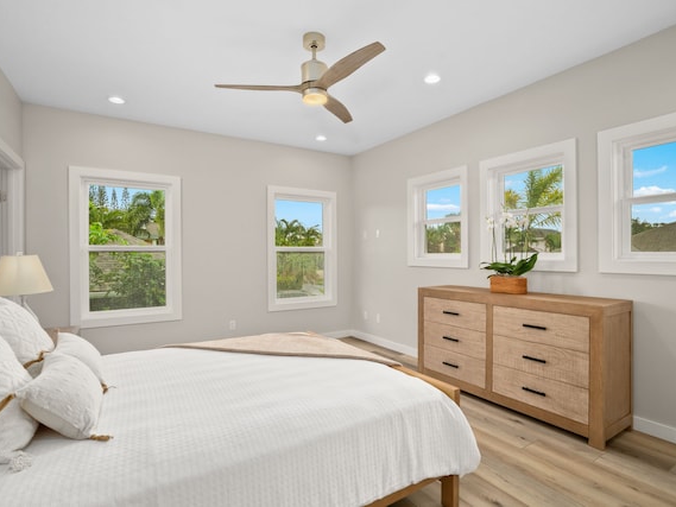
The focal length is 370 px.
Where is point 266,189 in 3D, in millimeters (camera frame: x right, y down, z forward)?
(-907, -824, 4823)

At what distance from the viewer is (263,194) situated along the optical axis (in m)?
4.80

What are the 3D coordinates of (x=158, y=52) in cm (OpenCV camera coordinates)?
(-128, -144, 273)

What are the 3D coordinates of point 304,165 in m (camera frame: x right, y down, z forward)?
(-0.44, -1.20, 5.10)

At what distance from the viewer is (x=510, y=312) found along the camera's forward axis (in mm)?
2777

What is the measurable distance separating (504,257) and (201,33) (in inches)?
119

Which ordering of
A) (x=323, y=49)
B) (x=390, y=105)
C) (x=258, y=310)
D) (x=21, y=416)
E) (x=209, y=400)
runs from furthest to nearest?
(x=258, y=310), (x=390, y=105), (x=323, y=49), (x=209, y=400), (x=21, y=416)

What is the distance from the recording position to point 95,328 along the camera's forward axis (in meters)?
3.93

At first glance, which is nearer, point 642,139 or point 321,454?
point 321,454

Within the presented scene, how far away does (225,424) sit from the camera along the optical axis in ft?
4.64

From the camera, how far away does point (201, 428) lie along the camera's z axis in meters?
1.39

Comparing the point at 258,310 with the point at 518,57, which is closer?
the point at 518,57

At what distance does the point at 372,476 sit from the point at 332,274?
390 centimetres

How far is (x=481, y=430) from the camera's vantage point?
254 centimetres

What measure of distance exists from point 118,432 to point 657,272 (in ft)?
10.2

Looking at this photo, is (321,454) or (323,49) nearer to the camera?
(321,454)

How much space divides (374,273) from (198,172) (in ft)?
8.28

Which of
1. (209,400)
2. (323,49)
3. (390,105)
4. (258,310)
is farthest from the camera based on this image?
(258,310)

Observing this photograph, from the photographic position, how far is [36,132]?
368cm

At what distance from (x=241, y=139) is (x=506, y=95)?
3047 mm

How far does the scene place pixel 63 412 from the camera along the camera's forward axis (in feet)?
4.25

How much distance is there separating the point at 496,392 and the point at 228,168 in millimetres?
3763

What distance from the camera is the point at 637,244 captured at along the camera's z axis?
101 inches
